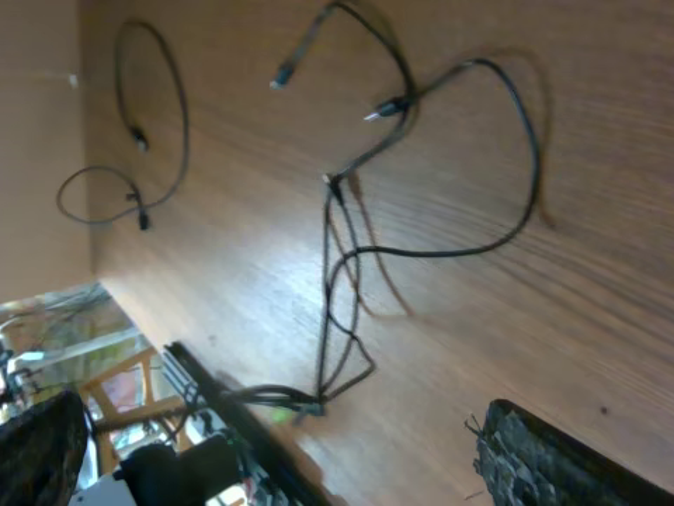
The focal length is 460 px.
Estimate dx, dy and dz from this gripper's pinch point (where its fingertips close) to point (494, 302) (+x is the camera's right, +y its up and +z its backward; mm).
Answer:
(113, 2, -216)

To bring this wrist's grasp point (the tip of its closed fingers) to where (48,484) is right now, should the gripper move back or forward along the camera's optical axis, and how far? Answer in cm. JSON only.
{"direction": "back", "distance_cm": 1.8}

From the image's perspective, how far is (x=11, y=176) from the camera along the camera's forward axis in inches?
28.12

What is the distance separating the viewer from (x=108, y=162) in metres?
0.719

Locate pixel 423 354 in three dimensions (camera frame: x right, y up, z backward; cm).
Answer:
(6.5, -7.8, -35.8)

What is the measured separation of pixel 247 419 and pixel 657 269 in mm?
461

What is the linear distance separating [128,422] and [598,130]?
199.9cm

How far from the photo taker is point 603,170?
255 millimetres

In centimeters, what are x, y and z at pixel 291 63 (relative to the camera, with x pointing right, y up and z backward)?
(-4.0, 16.5, -39.4)

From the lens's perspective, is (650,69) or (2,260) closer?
(650,69)

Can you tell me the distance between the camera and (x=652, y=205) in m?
0.244

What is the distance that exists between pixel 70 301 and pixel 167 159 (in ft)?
7.415

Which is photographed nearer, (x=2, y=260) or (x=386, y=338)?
(x=386, y=338)

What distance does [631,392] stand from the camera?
0.267 m

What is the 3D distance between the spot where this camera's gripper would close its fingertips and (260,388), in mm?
455

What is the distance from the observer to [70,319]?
7.779 ft

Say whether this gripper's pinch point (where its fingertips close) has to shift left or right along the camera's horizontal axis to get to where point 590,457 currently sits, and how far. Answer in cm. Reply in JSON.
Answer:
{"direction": "right", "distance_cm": 4.8}

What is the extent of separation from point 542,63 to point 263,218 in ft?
0.929

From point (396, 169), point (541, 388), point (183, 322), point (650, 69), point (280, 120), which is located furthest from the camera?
point (183, 322)

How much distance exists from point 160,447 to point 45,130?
573 mm

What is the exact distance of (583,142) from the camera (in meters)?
0.259

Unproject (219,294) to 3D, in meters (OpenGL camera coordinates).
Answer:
(-0.145, -0.051, -0.550)

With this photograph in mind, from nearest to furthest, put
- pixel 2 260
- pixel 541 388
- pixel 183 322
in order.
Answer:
pixel 541 388 → pixel 183 322 → pixel 2 260

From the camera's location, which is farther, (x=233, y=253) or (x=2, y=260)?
(x=2, y=260)

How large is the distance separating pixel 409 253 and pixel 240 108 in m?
0.235

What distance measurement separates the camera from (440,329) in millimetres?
343

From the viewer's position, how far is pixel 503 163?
0.289m
